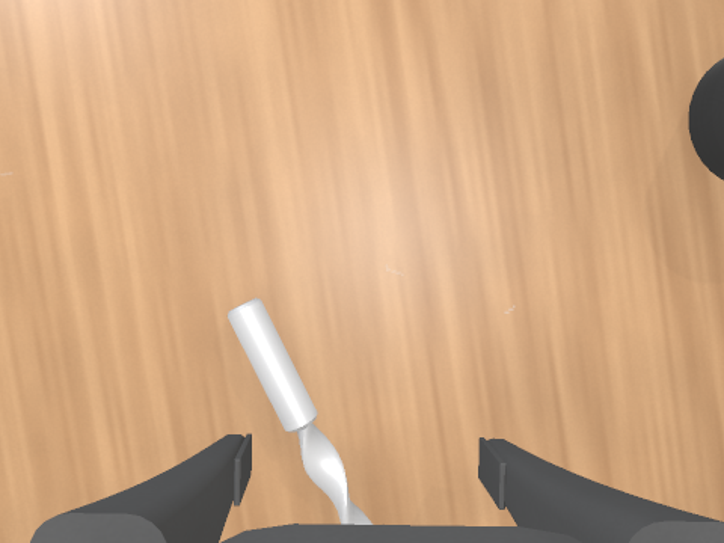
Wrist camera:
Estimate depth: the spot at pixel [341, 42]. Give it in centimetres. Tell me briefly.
15.8 centimeters.
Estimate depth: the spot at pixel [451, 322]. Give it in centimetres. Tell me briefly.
16.3 centimeters.
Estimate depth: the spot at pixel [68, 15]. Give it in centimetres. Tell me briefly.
15.1 centimeters.
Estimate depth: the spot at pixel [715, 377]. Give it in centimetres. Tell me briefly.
17.0 centimeters.
